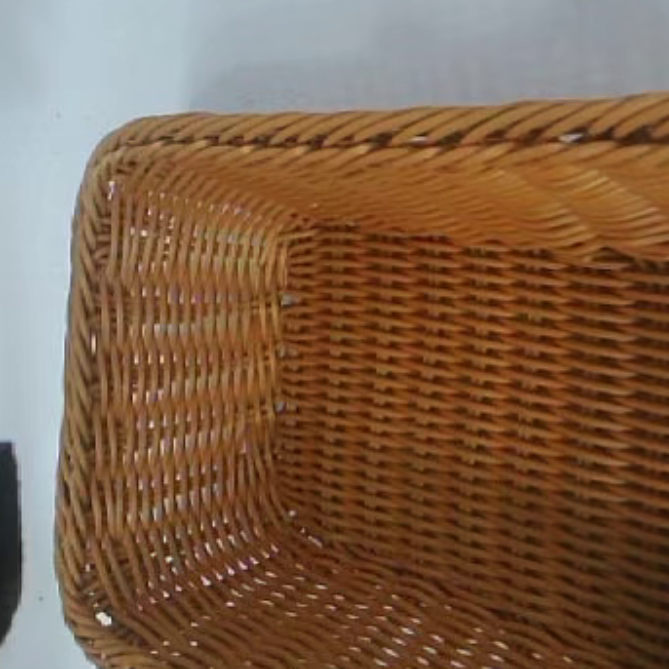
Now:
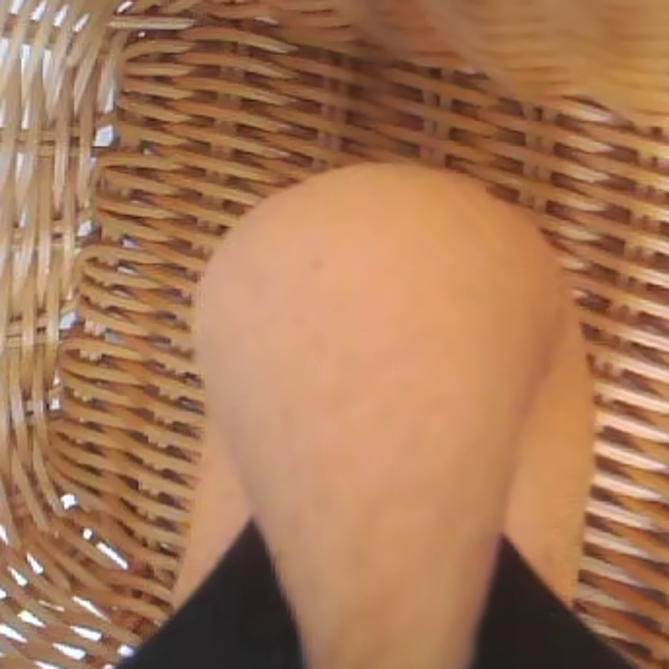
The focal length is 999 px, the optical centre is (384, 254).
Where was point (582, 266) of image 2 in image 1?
[510, 330]
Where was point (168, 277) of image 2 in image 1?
[321, 372]
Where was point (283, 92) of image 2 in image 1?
[363, 261]
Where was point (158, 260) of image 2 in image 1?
[316, 363]
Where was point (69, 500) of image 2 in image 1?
[292, 513]
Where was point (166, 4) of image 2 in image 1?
[304, 224]
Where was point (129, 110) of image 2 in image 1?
[293, 283]
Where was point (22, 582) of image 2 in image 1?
[267, 556]
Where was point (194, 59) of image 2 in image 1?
[319, 250]
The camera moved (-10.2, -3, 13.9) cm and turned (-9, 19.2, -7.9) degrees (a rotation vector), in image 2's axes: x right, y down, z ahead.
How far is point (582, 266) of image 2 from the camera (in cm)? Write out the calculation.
In image 1: (510, 330)
Lens distortion: small
Without the rotation = (510, 330) rotated by (9, -19.2, 7.9) degrees = (171, 165)
Parallax in x = 171 − 582 = -411 px
Pixels from centre = 171 − 384 = -213 px
Depth = (focal length × move right − pixels from centre × move ahead) / parallax = (999 × (-10.2) − (-213) × 13.9) / (-411) = (-10189.8 − (-2960.7)) / (-411) = -7229.1 / (-411) = 17.6 cm
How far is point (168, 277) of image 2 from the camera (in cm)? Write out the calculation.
In image 1: (321, 372)
Lens distortion: small
Without the rotation = (321, 372) rotated by (9, -19.2, 7.9) degrees = (-40, 182)
Parallax in x = -40 − 168 = -208 px
Pixels from centre = -40 − 384 = -424 px
Depth = (focal length × move right − pixels from centre × move ahead) / parallax = (999 × (-10.2) − (-424) × 13.9) / (-208) = (-10189.8 − (-5893.6)) / (-208) = -4296.2 / (-208) = 20.7 cm
